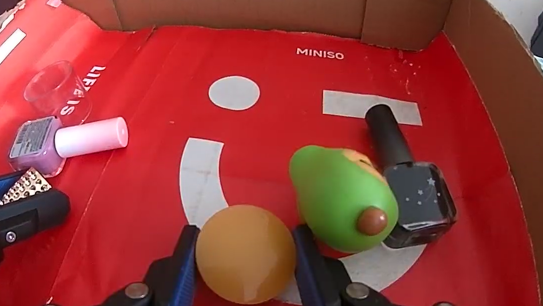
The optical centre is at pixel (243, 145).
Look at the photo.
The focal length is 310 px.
[request] Where in 3D space is the green avocado toy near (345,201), relative to the camera? Use the camera axes x right, y down, z forward and give the answer in inches.
[reply] 1.3, 0.6, 3.8
[request] Express the location of the orange ball relative to the camera as a 3D vector in inches, with the axes being x right, y down, z forward.
[reply] 0.0, 1.3, 4.1
